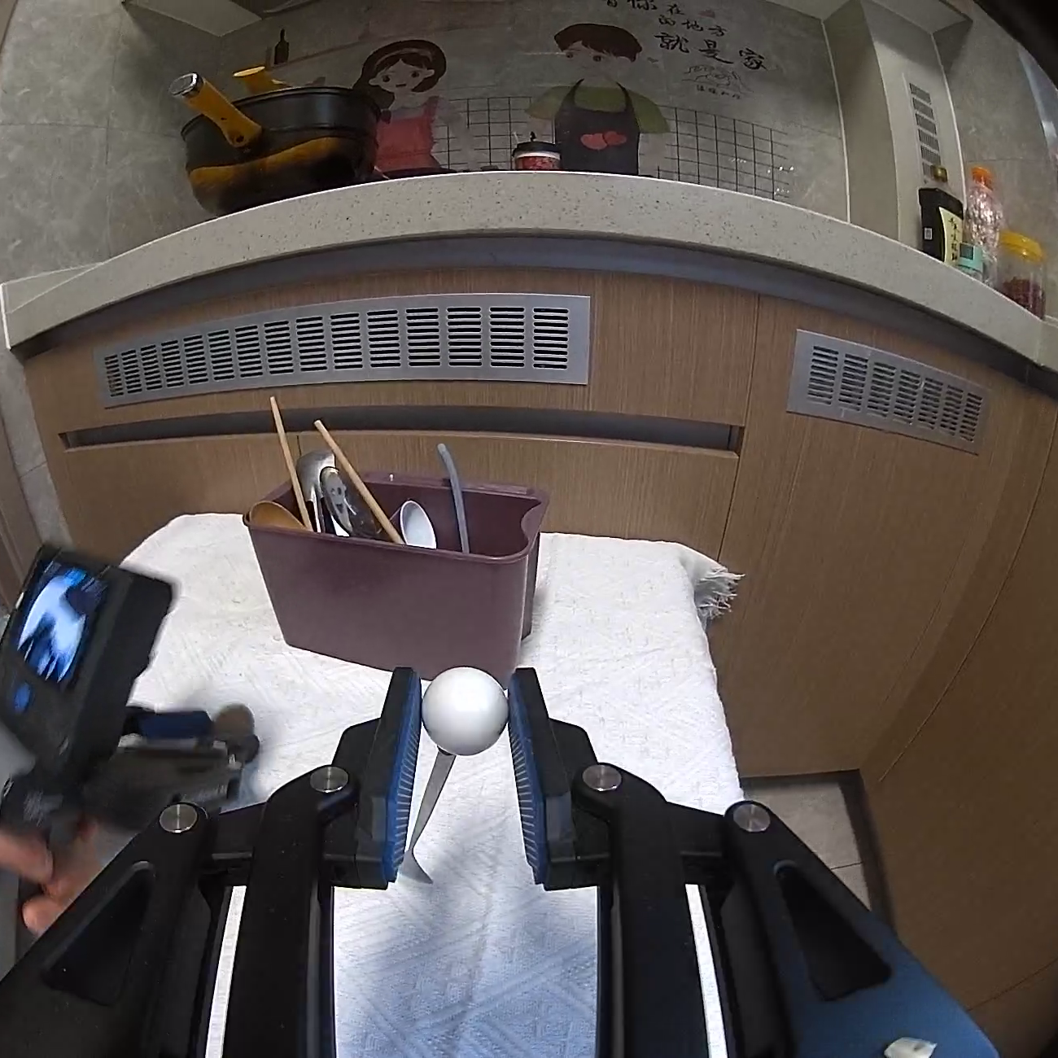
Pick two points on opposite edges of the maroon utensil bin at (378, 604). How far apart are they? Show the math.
Physical span ≈ 13.3 cm
Edge pixels: (381, 667), (402, 474)
Span in pixels = √((402 - 381)² + (667 - 474)²) = 194 px
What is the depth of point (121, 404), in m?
0.51
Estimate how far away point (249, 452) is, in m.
0.51
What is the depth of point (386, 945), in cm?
17.3
